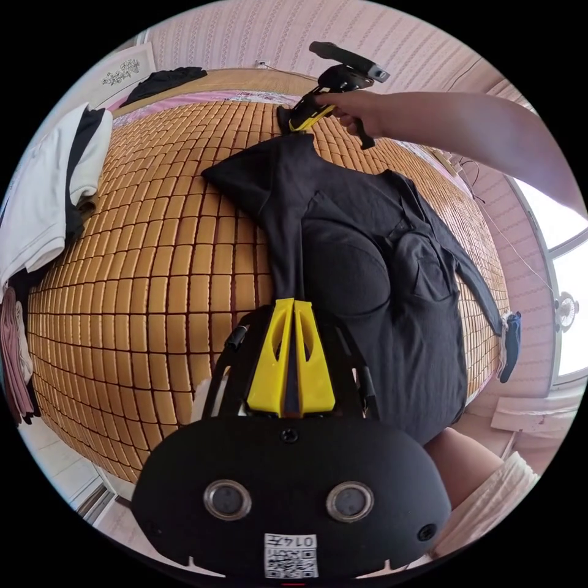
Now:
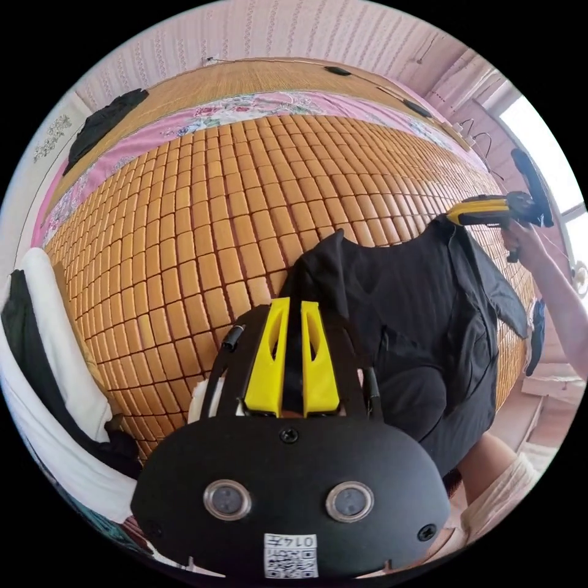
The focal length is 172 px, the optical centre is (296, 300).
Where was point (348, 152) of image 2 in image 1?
[325, 128]
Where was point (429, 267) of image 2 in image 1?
[368, 186]
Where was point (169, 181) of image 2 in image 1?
[209, 115]
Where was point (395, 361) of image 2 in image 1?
[323, 213]
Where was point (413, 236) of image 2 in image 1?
[358, 169]
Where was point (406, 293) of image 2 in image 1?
[341, 185]
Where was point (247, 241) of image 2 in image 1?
[241, 138]
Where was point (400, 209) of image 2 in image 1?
[352, 156]
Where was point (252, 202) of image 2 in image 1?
[252, 128]
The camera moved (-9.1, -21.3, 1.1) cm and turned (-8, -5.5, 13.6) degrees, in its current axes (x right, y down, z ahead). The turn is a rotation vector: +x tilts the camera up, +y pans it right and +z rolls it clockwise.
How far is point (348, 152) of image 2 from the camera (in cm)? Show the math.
Same point in image 1: (325, 128)
Lens distortion: too large to triangulate
Depth by eye ≈ 20.4 cm
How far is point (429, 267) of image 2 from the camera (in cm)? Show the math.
Same point in image 1: (368, 186)
Lens distortion: too large to triangulate
Depth by eye ≈ 19.4 cm
